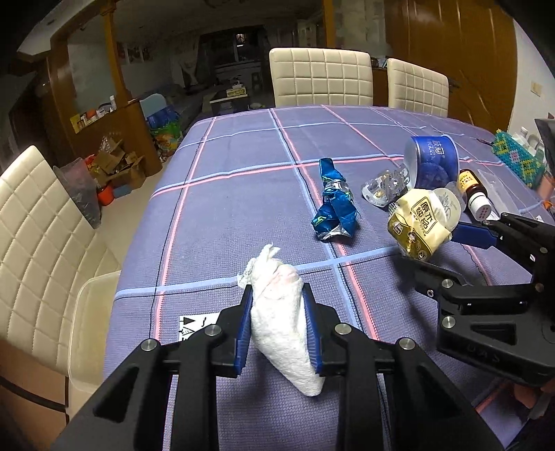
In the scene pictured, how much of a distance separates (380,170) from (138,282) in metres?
0.322

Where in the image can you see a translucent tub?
(90,322)

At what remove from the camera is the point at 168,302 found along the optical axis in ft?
0.503

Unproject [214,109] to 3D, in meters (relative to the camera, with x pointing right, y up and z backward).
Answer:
(-0.951, 1.911, -2.720)

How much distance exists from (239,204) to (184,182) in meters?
0.113

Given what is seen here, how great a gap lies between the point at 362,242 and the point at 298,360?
0.415ft

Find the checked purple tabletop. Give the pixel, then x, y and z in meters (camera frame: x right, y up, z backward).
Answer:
(225, 207), at (-0.057, 0.031, -0.229)

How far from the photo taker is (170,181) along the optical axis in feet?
0.941

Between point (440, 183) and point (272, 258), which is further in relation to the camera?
point (440, 183)

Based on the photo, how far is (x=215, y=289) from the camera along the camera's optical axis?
0.161 meters

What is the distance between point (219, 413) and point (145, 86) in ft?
15.406

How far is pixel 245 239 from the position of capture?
0.195 metres

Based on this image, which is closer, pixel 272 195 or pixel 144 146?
pixel 272 195

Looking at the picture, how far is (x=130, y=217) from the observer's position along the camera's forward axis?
4.958ft

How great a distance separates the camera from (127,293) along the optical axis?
0.525 feet

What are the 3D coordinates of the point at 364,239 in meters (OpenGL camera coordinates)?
(0.079, -0.003, -0.183)

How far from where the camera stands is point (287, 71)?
564mm

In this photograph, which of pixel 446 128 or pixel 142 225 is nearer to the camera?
pixel 142 225

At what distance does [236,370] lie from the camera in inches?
2.46
